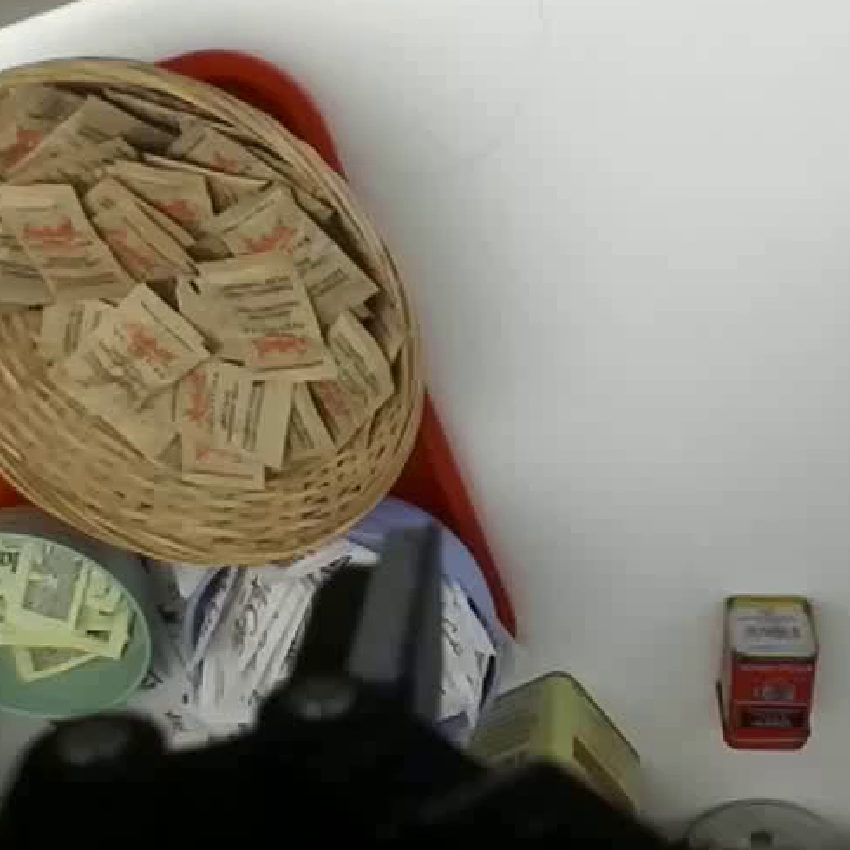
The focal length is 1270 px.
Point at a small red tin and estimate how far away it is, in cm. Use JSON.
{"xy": [769, 672], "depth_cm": 65.1}
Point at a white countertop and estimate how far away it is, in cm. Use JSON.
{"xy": [680, 333], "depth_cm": 58.9}
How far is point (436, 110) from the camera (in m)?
0.54
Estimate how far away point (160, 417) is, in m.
0.58
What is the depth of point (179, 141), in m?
0.51
